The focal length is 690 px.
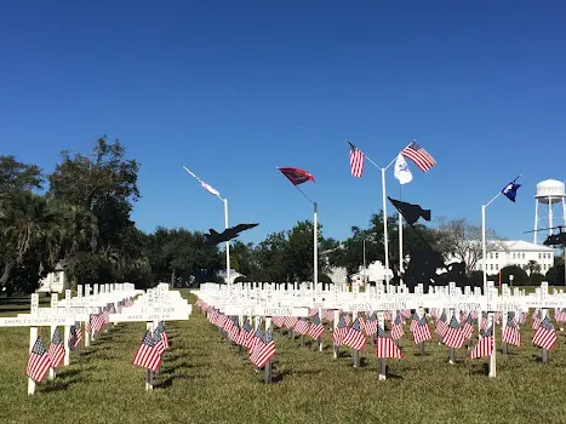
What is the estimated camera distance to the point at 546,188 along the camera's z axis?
5809cm

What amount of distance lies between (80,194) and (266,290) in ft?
140

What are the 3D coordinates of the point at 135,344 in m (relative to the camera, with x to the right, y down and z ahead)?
(-3.85, 3.46, 17.89)

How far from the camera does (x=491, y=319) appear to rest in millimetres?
13039

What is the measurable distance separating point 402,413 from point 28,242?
3614 cm

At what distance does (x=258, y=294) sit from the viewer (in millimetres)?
18181

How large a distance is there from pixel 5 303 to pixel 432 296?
38228 mm

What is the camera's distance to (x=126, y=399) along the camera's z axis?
9.66m

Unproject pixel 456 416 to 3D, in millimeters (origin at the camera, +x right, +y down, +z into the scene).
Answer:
(2117, 2497, 8349)

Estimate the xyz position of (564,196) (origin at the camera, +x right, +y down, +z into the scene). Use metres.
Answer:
(20.14, -1.07, 49.53)

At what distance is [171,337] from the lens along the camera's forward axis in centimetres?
1969

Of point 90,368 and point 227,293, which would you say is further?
point 227,293

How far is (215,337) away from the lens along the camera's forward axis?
780 inches

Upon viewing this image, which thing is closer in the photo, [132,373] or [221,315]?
[132,373]

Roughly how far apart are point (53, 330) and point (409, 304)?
22.2 feet

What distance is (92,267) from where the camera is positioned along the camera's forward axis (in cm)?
5414

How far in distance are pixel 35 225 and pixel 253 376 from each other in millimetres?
35499

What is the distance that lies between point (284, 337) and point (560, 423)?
1207 cm

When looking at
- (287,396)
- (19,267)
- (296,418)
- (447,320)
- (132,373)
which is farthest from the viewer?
(19,267)

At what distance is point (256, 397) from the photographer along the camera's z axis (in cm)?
966

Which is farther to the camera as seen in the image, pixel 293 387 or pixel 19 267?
pixel 19 267

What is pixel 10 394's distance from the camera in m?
10.1

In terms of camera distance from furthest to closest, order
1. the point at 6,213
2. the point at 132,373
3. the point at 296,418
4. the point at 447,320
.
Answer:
the point at 6,213 → the point at 447,320 → the point at 132,373 → the point at 296,418
